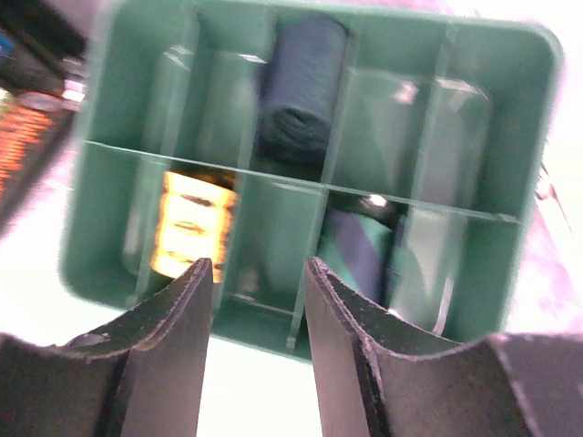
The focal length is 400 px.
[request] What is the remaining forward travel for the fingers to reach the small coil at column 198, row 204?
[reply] About 101 mm, forward only.
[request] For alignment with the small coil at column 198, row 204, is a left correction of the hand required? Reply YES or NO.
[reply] YES
